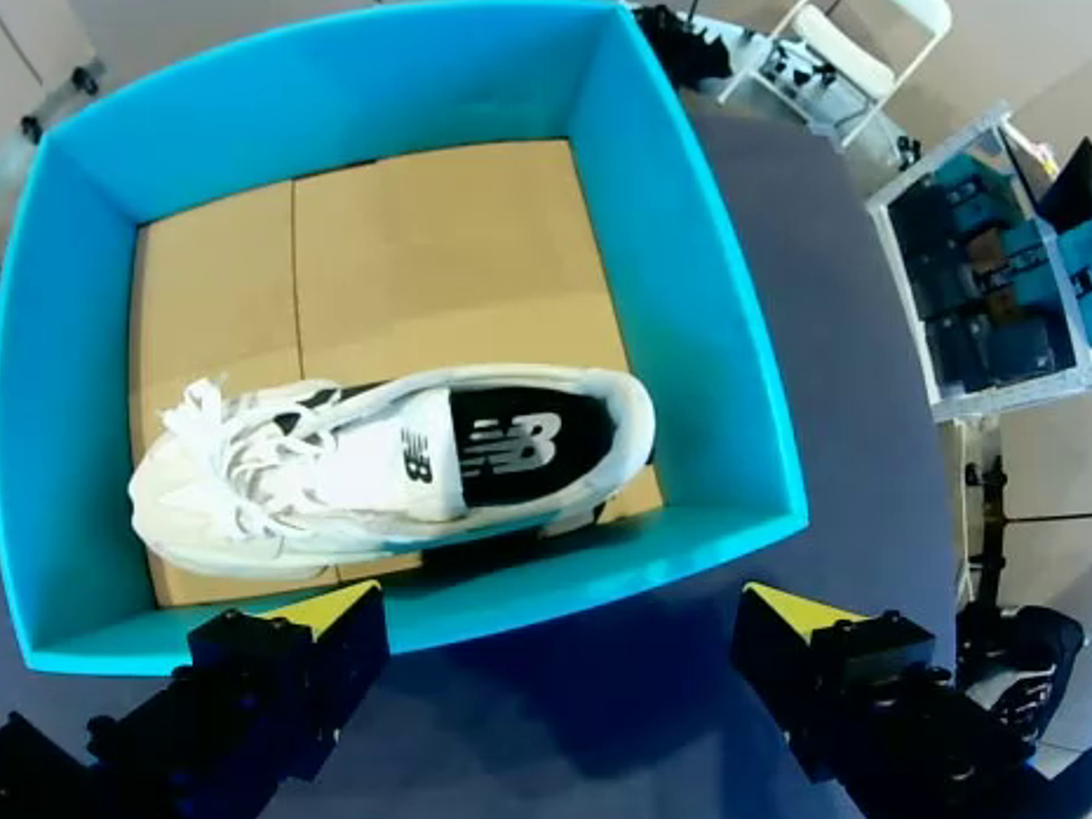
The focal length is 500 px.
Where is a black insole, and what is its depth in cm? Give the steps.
Position in the image: (522, 435)
Opposite edges: (530, 387), (538, 495)
Apparent size = √((538 - 530)² + (495 - 387)²) = 108 px
Physical size ≈ 4.8 cm
Depth = focal length · physical size / apparent size = 500 · 4.8 / 108 = 22.2 cm
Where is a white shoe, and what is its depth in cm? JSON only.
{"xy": [282, 482], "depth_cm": 18.9}
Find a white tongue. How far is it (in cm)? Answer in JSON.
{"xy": [393, 463], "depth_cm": 19.0}
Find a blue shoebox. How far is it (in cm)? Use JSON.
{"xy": [282, 104], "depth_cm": 22.2}
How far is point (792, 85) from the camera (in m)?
1.559
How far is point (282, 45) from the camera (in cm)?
17.8
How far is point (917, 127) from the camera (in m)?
1.499
